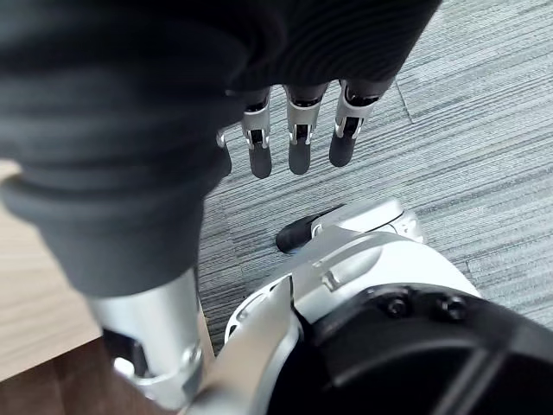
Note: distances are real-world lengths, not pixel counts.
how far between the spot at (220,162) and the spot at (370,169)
approx. 57.8 cm
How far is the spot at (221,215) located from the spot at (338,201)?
approx. 28.0 cm
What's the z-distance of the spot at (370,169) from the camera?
approx. 58.4 cm
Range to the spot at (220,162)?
approx. 6.4 cm
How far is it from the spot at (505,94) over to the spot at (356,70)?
approx. 68.0 cm
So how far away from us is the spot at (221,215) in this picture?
approx. 65.1 cm
